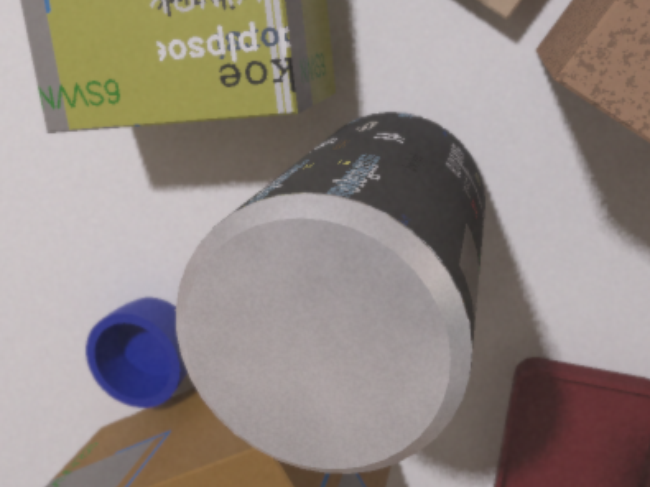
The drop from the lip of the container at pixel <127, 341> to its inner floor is 1.7 centimeters.
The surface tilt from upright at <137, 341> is 90 deg.
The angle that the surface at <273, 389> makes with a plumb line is 90 deg.
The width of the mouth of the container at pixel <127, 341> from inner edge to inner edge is 3.4 centimeters.
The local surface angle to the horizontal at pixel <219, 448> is 90 deg.
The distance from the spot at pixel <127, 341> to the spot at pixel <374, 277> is 19.5 centimeters.
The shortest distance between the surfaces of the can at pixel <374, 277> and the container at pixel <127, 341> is 7.0 centimeters.
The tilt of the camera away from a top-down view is 24 deg.
